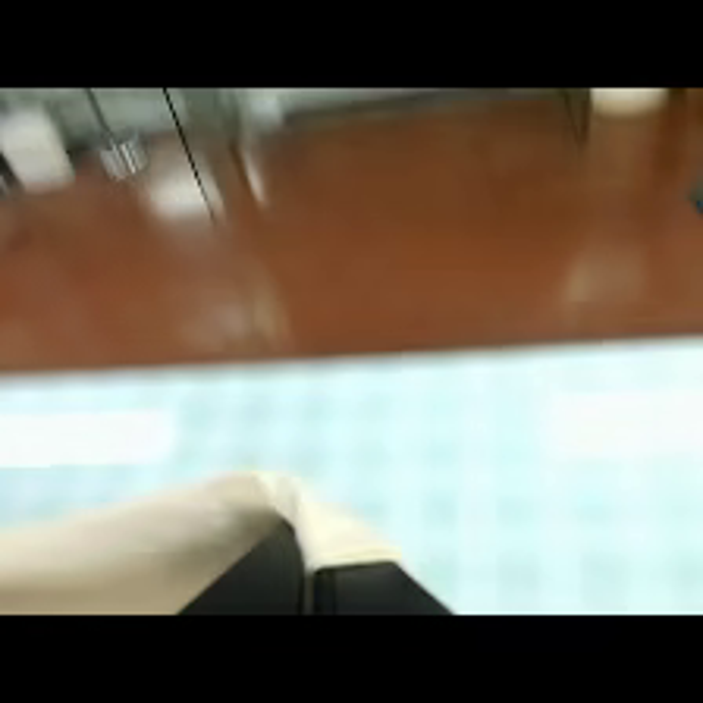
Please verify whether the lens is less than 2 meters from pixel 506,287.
yes

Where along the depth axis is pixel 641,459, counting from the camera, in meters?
0.774 meters

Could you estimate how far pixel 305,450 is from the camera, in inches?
34.5 inches

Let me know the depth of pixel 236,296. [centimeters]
110.0 centimeters

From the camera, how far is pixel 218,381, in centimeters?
98.7 centimeters

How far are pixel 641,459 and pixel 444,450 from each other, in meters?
0.210 meters

